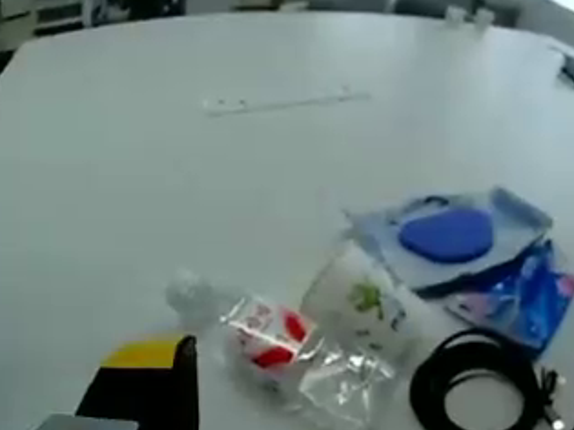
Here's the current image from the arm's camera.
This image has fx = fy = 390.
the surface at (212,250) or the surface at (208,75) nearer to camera surface at (212,250)
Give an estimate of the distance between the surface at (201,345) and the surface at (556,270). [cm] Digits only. 36.7
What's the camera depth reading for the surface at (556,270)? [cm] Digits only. 34.6
